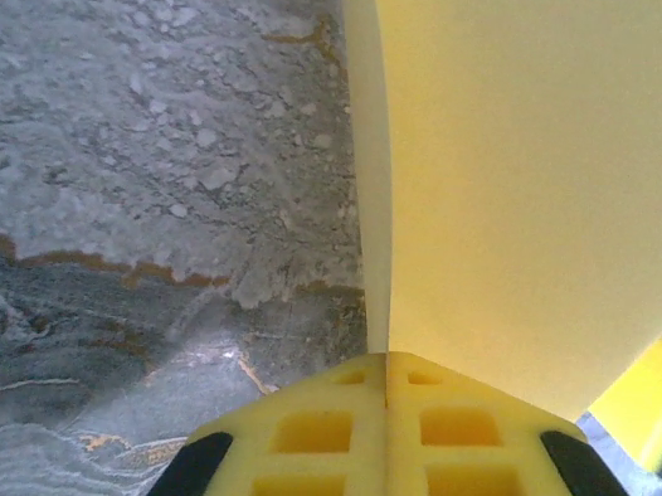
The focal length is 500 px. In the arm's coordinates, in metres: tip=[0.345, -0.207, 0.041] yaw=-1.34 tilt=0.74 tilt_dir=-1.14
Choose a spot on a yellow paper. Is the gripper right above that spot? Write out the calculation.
Yellow paper: at (566, 97)
Spot straight below the gripper: (306, 324)
Error right in the picture ≈ 0.060 m
Error up in the picture ≈ 0.047 m
Picture right, in the arm's axes = (cos(yaw), sin(yaw)) = (cos(-1.34), sin(-1.34)) = (0.229, -0.973)
Picture up, in the arm's axes = (-sin(yaw), cos(yaw)) = (0.973, 0.229)
Move = error right · picture right + error up · picture up = 0.060 · (0.229, -0.973) + 0.047 · (0.973, 0.229) = (0.059, -0.048) m
New position = tip + move = (0.345, -0.207) + (0.059, -0.048) = (0.404, -0.255) m
Distance to move = √(0.059² + (-0.048)²) = 0.076 m
Lined up (within 0.02 m)? 0.076 ≥ 0.02, so no
